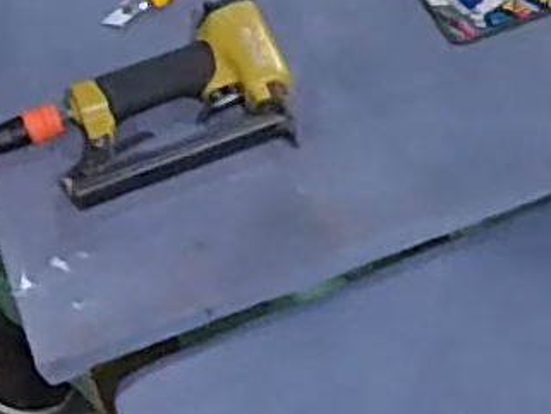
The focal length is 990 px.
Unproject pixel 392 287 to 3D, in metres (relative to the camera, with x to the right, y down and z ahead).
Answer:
(0.089, 0.062, 0.775)

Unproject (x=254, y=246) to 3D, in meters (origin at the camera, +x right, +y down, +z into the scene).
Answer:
(-0.017, 0.031, 0.774)

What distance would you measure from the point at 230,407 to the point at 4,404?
904 mm

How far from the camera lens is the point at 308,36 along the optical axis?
33.13 inches

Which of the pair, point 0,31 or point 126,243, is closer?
point 126,243

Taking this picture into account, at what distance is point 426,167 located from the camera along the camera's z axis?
0.81 meters

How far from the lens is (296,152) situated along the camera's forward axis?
2.600 ft

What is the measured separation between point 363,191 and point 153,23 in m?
0.24

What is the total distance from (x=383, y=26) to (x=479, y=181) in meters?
0.16

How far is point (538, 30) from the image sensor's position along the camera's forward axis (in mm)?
850

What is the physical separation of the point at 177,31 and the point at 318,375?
325mm

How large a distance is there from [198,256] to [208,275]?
1.7 cm

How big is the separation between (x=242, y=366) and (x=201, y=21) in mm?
287

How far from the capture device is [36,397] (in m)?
1.52

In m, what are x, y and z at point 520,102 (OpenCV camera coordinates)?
(0.201, -0.087, 0.830)

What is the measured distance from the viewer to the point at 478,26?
85.0 cm

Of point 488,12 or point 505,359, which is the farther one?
point 488,12

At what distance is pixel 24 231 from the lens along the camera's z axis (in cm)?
76.3

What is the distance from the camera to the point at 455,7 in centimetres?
85.7

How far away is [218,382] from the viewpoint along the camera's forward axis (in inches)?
28.80
